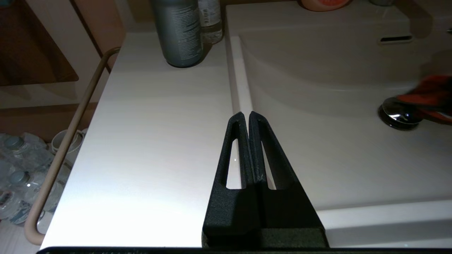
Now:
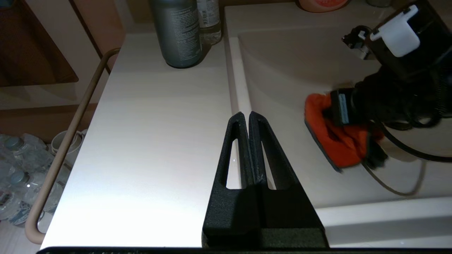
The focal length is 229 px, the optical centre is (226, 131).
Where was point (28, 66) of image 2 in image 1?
[28, 65]
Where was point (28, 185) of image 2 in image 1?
[28, 185]
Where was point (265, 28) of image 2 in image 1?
[267, 27]
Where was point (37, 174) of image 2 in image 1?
[38, 173]
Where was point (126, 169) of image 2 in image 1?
[126, 169]
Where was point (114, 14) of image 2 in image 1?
[115, 13]
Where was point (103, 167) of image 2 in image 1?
[103, 167]
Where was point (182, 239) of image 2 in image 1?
[182, 238]
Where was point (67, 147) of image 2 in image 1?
[67, 147]
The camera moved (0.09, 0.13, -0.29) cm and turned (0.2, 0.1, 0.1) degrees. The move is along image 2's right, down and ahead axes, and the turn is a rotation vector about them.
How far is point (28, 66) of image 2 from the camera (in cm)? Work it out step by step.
Match in image 1: (28, 65)
Lens distortion: small
With the camera's turn undone = (28, 65) rotated by (-0.2, -0.1, -0.1) degrees = (27, 66)
Shift in x = 27 - 28 = -1 px, too small to triangulate
Depth ≈ 54.4 cm
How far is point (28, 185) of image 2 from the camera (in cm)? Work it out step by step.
Match in image 1: (28, 185)
Lens distortion: small
With the camera's turn undone = (28, 185) rotated by (-0.2, -0.1, -0.1) degrees = (27, 186)
Shift in x = 27 - 28 = -1 px, too small to triangulate
Depth ≈ 65.3 cm
